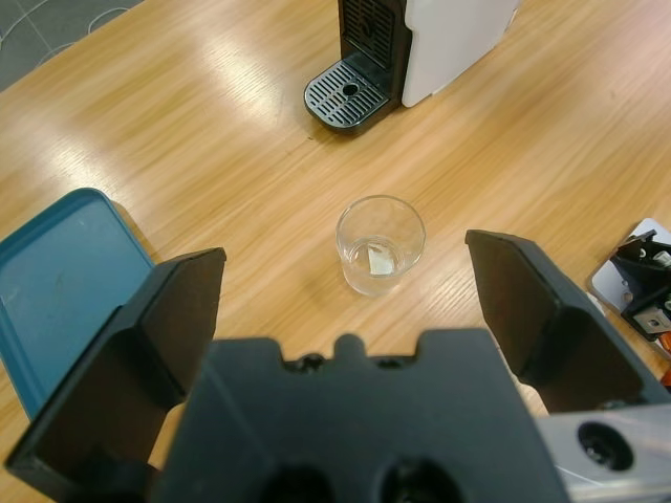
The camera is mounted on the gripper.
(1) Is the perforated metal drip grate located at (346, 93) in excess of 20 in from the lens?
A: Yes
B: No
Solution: B
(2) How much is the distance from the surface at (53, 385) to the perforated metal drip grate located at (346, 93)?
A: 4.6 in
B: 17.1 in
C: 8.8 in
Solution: B
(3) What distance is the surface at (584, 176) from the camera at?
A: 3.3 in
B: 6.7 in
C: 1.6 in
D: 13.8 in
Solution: D
